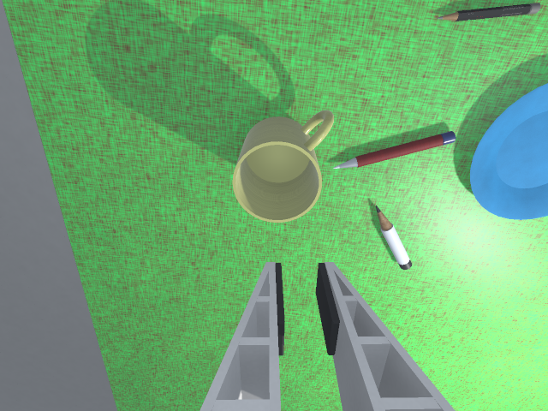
[request] How far does the hand need to go straight ahead to be even with the marker at pixel column 400, row 150?
a) 26.6 centimetres
b) 56.0 centimetres
[reply] a
[request] how far sideways is the marker at pixel column 400, row 150 from the tool tip
a) left: 14.5 centimetres
b) right: 14.5 centimetres
[reply] b
[request] Operator question: is the pencil at pixel column 493, row 12 to the gripper's left in this view?
a) No
b) Yes
[reply] a
[request] 58 centimetres forward along the gripper axis — would that still leave it short of the plate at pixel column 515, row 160?
a) No
b) Yes
[reply] a
